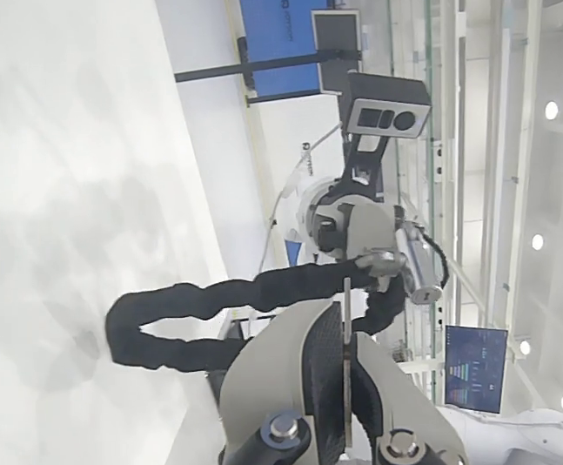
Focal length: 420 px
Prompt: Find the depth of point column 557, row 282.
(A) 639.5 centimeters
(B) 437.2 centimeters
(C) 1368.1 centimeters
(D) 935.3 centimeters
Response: (B)

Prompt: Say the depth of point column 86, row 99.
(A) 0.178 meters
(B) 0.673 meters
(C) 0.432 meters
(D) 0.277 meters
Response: (C)

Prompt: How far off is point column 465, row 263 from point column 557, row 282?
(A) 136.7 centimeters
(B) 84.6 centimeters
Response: (A)

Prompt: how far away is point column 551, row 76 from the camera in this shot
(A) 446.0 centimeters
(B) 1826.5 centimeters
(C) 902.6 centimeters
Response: (A)

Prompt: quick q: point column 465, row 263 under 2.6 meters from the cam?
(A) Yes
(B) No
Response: (B)

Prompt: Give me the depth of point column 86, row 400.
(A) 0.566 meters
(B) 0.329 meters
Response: (B)

